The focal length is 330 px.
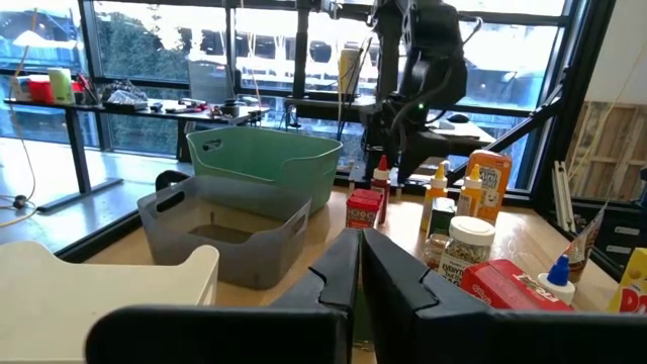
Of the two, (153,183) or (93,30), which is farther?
(93,30)

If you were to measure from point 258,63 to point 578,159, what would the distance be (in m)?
3.260

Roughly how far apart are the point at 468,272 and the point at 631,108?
3.756 metres

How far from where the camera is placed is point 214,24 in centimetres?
329.7

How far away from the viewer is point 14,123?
3668 mm

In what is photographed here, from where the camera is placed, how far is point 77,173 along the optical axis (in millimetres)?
2670

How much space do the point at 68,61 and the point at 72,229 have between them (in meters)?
2.494

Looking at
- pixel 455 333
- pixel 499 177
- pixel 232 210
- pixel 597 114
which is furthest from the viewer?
pixel 597 114

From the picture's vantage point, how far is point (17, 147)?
366.4cm

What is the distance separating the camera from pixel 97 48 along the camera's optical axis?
3530 mm

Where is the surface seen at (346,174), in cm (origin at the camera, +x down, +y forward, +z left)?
(-2.7, 80.6, -4.8)

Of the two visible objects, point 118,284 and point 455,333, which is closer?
point 455,333

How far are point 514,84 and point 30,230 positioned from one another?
401.7 centimetres

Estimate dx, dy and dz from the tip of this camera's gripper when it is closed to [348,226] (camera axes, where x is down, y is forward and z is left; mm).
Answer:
(41, 361, -21)

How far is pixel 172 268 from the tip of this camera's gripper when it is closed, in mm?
271

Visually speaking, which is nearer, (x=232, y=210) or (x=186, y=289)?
(x=186, y=289)

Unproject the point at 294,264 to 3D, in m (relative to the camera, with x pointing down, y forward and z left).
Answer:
(0.108, 0.446, 0.043)

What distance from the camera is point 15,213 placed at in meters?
2.305

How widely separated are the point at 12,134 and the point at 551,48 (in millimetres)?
5792

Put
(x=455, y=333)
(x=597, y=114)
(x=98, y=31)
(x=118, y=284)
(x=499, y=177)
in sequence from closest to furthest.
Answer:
1. (x=455, y=333)
2. (x=118, y=284)
3. (x=499, y=177)
4. (x=597, y=114)
5. (x=98, y=31)

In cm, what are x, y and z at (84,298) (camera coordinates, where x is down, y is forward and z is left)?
(11.2, 31.9, 23.9)

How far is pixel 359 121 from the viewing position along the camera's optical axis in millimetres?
1210

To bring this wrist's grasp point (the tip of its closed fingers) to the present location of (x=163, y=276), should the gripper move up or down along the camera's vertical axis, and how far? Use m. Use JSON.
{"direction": "down", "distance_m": 0.071}

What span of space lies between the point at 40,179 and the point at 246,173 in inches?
126.05

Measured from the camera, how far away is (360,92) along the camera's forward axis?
140.1 cm

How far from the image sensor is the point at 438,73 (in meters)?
0.438

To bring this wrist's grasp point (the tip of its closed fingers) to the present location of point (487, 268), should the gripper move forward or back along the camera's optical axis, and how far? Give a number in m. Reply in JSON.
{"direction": "forward", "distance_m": 0.122}
